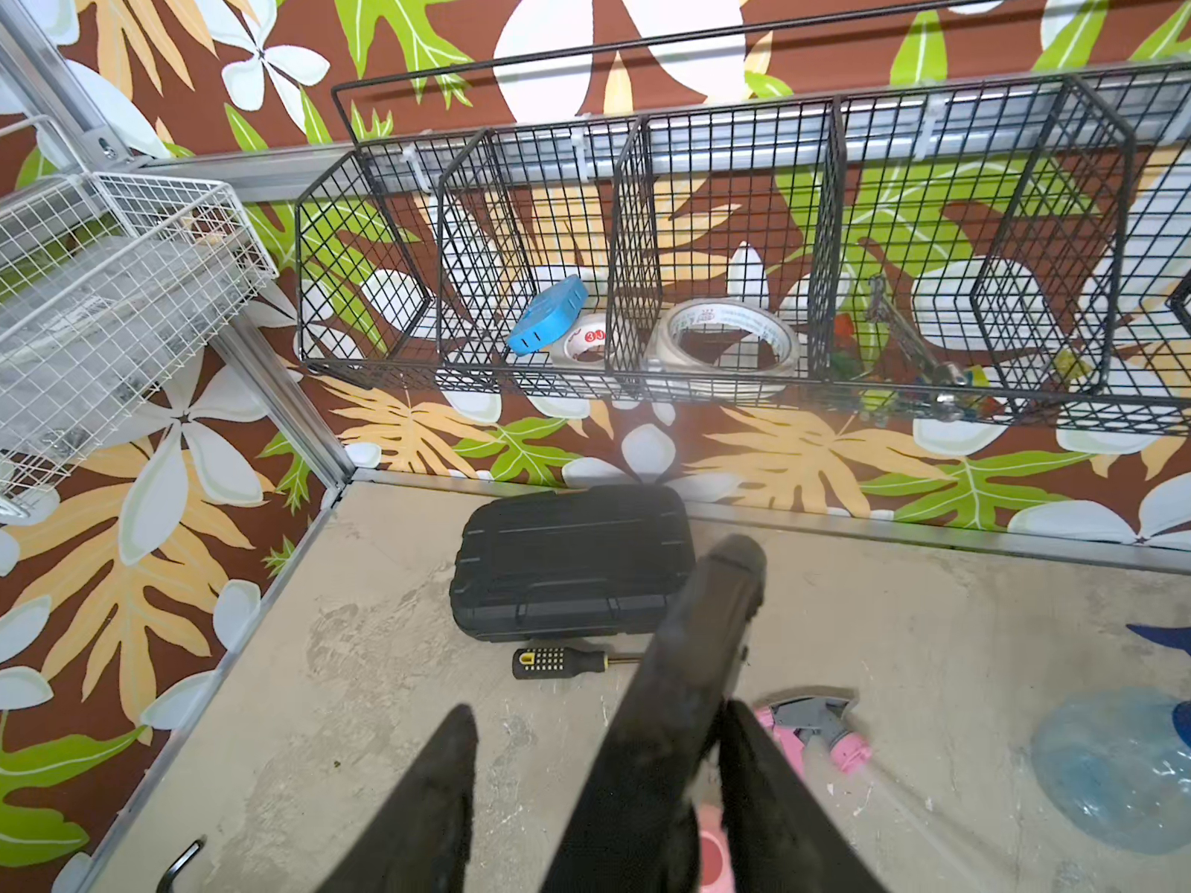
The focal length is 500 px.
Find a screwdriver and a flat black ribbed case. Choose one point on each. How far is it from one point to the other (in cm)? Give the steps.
Screwdriver: pixel (561, 661), depth ≈ 48.7 cm
Flat black ribbed case: pixel (571, 560), depth ≈ 50.4 cm
Difference across the image ≈ 8.8 cm
Depth difference = 50.4 - 48.7 = 1.7 cm
Straight-line distance = √(difference across the image² + depth difference²) = √(8.8² + 1.7²) = 9.0 cm
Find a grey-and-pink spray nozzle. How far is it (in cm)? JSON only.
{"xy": [809, 722], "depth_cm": 42.9}
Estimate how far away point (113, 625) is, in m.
0.50
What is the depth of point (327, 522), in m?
0.68
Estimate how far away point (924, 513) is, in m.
0.56
